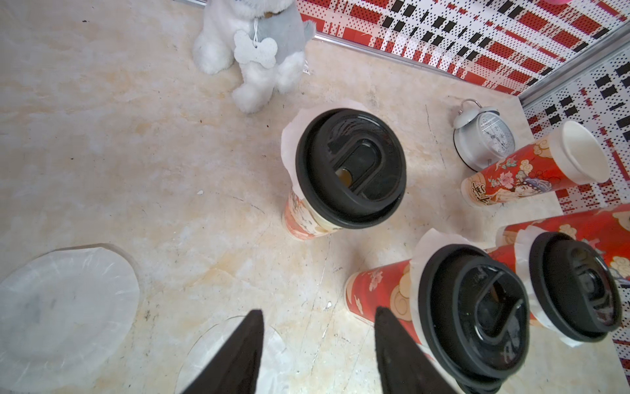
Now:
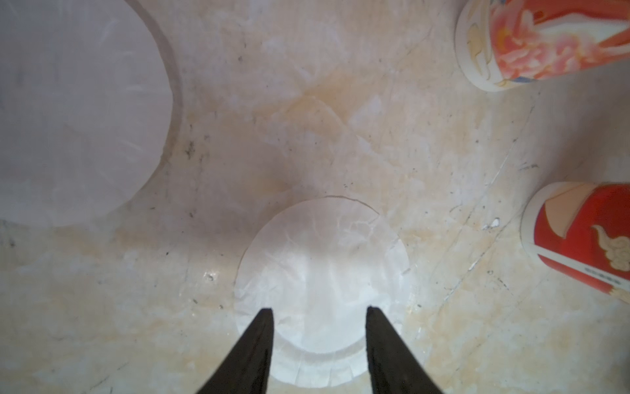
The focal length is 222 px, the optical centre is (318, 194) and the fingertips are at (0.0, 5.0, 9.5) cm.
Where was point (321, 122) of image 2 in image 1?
[221, 280]
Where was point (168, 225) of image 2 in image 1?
[131, 365]
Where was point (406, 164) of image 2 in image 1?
[271, 287]
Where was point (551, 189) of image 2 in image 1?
[353, 277]
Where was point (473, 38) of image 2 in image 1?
[286, 225]
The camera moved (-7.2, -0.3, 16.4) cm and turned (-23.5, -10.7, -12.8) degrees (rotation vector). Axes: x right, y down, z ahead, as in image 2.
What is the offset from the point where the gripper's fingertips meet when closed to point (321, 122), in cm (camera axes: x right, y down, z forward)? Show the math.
Match in image 1: (221, 280)
Lens distortion: small
Corrected for the turn = (221, 280) rotated by (23.5, 10.7, 12.8) degrees = (266, 167)
Disparity in x = 266 - 321 = -55 px
Pixels from centre = 266 - 318 = -52 px
Depth = (focal length * move right - pixels from centre * move ahead) / disparity = (222 * (-7.2) - (-52) * 16.4) / (-55) = (-1598.4 - (-852.8)) / (-55) = -745.6 / (-55) = 13.6 cm
Right of the camera ~ 0.2 cm
Down from the camera ~ -4.1 cm
From the fingertips = (right, down, depth) - fingertips = (0.2, -4.1, 13.6) - (0.0, 5.0, 9.5) = (0.2, -9.1, 4.1) cm
Is that point where the fingertips would close? no
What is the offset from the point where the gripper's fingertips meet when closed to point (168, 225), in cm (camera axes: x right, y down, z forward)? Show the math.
Match in image 1: (131, 365)
Lens distortion: small
Corrected for the turn = (131, 365) rotated by (23.5, 10.7, 12.8) degrees = (198, 211)
Disparity in x = 198 - 168 = 30 px
Pixels from centre = 198 - 318 = -120 px
Depth = (focal length * move right - pixels from centre * move ahead) / disparity = (222 * (-7.2) - (-120) * 16.4) / 30 = (-1598.4 - (-1968)) / 30 = 369.6 / 30 = 12.3 cm
Right of the camera = (x - centre x) * depth / focal length = (168 - 318) * 12.3 / 222 = -8.3 cm
Down from the camera = (y - centre y) * depth / focal length = (225 - 194) * 12.3 / 222 = 1.7 cm
From the fingertips = (right, down, depth) - fingertips = (-8.3, 1.7, 12.3) - (0.0, 5.0, 9.5) = (-8.3, -3.3, 2.8) cm
Is that point where the fingertips would close? no
